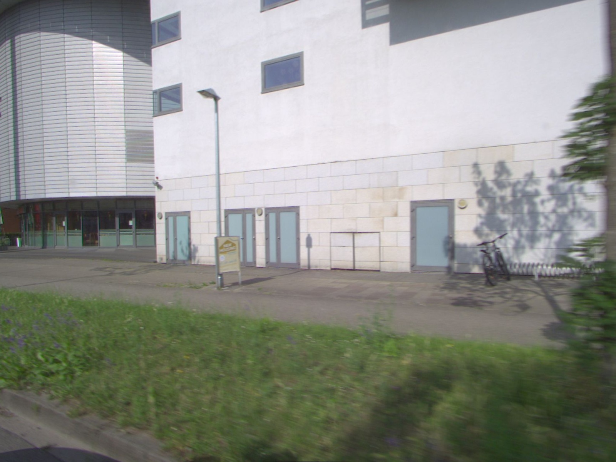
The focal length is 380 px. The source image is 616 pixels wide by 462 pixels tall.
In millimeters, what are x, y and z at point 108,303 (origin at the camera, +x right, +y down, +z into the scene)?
(-3600, 1260, 6786)

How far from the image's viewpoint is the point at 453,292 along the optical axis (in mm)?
8275

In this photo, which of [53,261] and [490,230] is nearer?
[490,230]

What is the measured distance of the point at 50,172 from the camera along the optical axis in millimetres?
24747

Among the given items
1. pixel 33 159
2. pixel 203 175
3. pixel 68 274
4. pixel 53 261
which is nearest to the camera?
pixel 68 274

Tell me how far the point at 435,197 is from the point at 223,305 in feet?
23.8

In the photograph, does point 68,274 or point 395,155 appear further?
point 68,274

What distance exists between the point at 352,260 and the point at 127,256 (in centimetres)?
1278

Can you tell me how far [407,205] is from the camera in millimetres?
11842

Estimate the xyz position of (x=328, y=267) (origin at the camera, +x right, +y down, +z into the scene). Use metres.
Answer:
(0.72, 1.23, 13.11)

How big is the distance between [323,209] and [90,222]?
78637 mm

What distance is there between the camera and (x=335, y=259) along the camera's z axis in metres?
13.0

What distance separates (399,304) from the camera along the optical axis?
707cm

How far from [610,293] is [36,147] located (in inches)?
1211

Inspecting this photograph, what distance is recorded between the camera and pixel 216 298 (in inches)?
320

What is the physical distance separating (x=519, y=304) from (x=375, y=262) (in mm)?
5704

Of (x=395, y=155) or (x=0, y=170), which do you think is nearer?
(x=395, y=155)

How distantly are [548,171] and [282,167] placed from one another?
8.31m

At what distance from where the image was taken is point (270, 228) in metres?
14.2

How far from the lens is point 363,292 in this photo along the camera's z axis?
8525mm

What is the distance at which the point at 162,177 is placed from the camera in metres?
16.8

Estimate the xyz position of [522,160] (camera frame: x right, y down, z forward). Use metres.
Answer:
(5.88, -1.85, 10.41)

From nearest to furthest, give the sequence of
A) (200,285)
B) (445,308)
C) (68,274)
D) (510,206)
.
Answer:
(445,308) < (200,285) < (510,206) < (68,274)
